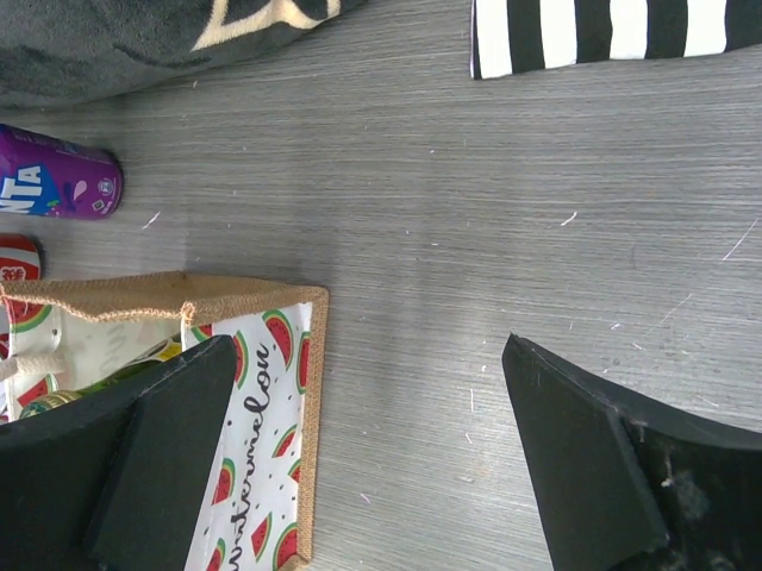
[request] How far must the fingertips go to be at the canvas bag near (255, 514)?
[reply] 21.7 cm
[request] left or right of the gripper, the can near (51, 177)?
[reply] left
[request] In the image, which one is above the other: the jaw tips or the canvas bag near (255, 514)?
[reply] the jaw tips
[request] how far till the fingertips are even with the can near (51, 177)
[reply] 21.3 cm
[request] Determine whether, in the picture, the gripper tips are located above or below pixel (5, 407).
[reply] above
